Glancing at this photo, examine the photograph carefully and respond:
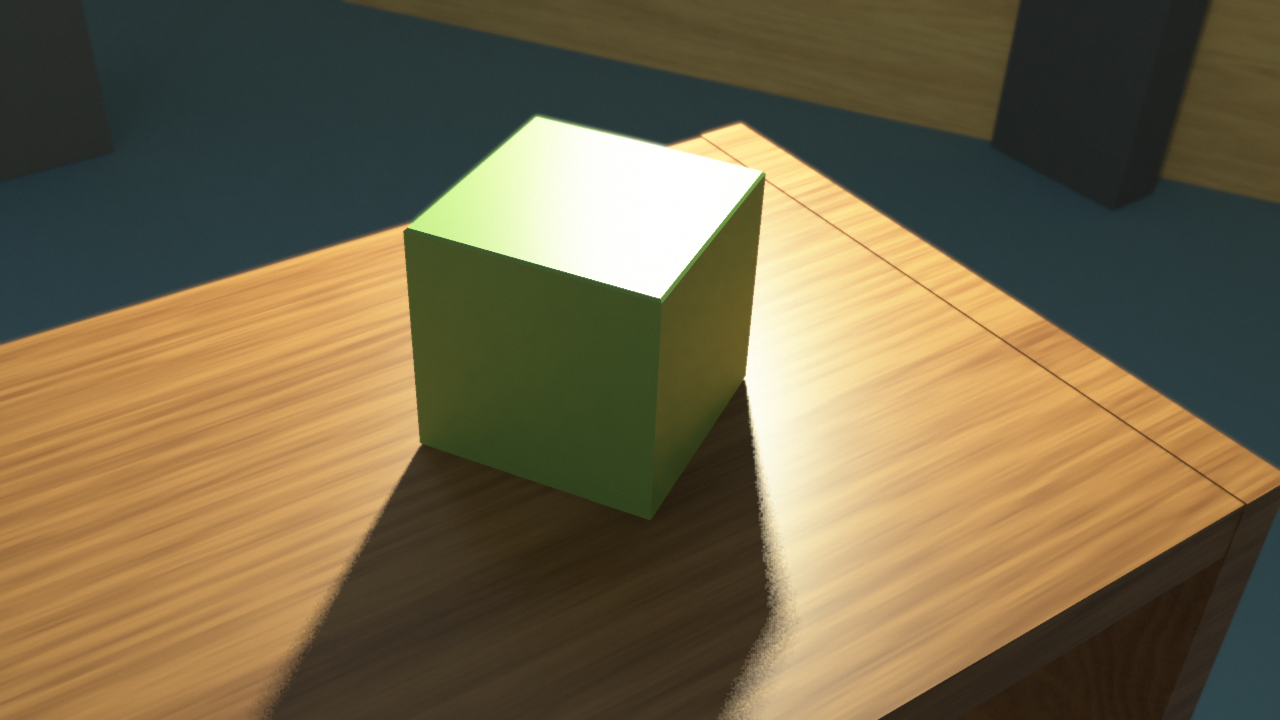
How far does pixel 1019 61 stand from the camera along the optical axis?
2698 mm

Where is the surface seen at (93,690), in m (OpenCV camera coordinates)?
(-0.100, 0.060, 0.253)

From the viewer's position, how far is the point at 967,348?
1.145ft

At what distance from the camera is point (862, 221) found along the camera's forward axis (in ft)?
1.302

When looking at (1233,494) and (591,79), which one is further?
(591,79)

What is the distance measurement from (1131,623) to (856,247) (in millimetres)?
122

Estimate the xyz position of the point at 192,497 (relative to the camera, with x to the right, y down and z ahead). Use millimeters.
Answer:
(-95, 29, 296)

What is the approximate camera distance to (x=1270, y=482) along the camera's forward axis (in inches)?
12.23

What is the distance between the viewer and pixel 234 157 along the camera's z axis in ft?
8.838

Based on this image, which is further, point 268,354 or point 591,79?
point 591,79

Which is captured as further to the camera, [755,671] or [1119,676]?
[1119,676]

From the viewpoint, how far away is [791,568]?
0.933 feet

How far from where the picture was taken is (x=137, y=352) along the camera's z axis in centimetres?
33.6

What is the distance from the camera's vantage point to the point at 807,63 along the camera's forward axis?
9.618 feet

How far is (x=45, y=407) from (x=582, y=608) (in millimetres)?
138

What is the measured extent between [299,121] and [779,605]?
270.2 cm

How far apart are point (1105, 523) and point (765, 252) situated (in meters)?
0.125

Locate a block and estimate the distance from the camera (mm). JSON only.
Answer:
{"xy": [583, 310], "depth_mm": 270}
